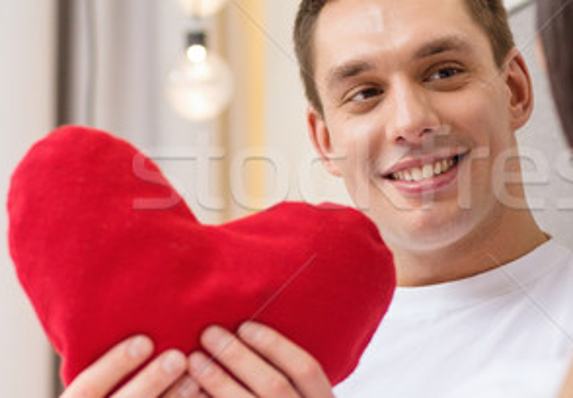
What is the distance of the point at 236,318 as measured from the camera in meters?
0.52

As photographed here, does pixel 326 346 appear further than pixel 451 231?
No

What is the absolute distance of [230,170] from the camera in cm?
165

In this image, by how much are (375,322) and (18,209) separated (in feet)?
0.70

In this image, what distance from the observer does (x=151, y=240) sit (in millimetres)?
508

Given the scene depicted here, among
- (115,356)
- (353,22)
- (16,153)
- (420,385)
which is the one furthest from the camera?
(16,153)

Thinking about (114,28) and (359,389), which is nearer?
(359,389)

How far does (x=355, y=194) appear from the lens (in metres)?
0.84

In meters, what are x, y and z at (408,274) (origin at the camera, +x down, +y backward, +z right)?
(0.07, -0.84, 0.11)

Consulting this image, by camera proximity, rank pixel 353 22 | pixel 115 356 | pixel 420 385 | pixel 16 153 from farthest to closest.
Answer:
pixel 16 153, pixel 353 22, pixel 420 385, pixel 115 356

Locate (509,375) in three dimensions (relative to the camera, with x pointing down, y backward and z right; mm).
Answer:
(74, -382, 94)

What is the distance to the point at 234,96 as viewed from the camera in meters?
1.60

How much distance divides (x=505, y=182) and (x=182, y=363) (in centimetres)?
42

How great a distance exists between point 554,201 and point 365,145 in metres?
0.21

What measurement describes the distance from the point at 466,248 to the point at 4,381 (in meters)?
0.93

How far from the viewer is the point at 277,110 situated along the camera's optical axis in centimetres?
139

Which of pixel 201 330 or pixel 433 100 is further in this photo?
pixel 433 100

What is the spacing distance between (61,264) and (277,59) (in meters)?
0.96

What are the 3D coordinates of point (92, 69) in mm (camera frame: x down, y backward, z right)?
(-223, -1624, -328)

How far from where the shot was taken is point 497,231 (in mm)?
819

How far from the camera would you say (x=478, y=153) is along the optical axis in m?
0.77

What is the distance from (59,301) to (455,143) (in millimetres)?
363

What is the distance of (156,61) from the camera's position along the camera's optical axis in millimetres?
1667
